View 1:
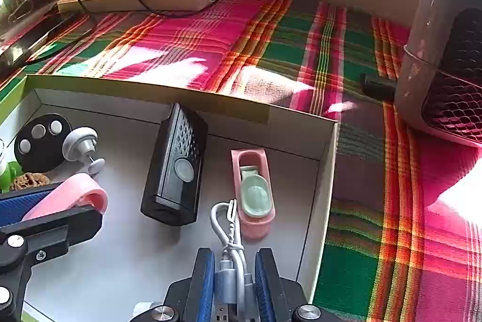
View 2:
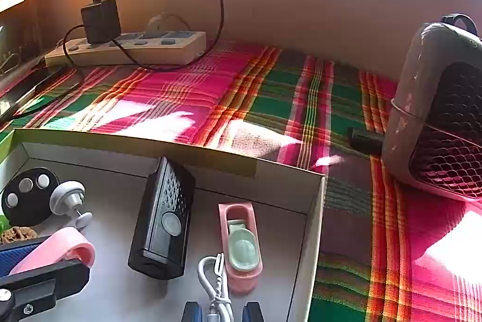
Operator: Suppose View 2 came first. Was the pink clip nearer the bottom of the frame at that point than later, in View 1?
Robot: yes
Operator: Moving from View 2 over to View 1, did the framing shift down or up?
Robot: down
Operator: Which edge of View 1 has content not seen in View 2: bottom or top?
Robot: bottom
